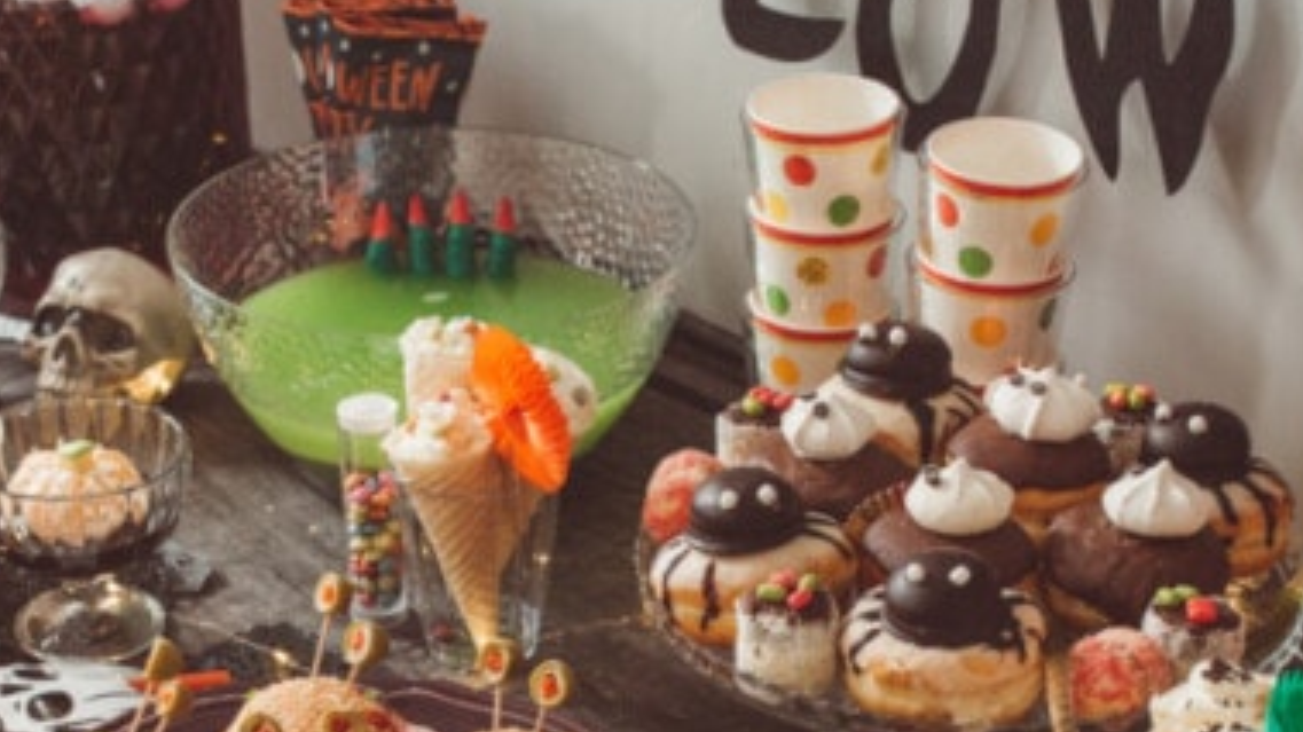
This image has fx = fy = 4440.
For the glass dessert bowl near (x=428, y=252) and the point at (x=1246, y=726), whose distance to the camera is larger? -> The glass dessert bowl near (x=428, y=252).
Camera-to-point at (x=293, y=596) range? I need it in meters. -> 1.88 metres.
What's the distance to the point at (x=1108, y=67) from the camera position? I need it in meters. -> 1.83 metres.
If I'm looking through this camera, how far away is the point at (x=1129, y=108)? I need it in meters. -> 1.84 metres.
